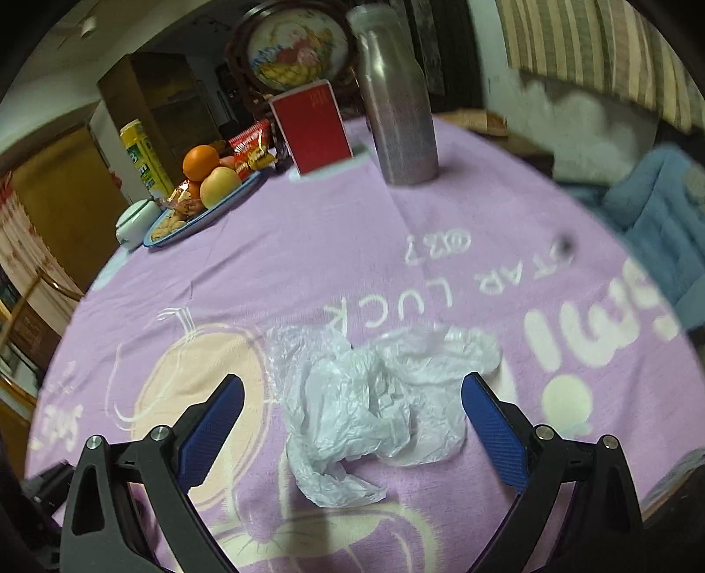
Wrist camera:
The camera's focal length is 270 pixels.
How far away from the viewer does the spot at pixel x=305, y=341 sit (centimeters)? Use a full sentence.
The depth of the spot at pixel x=305, y=341 is 17.6 cm.

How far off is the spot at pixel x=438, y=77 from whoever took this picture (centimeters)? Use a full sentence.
Measured from the camera, the spot at pixel x=438, y=77 is 113.3 cm away.

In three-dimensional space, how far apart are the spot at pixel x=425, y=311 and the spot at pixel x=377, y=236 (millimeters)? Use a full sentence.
The 3D distance between the spot at pixel x=425, y=311 and the spot at pixel x=377, y=236 comes to 95 mm.

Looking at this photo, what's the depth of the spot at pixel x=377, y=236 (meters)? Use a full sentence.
From where the picture was taken, the spot at pixel x=377, y=236 is about 0.234 m away.

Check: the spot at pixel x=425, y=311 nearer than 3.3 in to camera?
No.

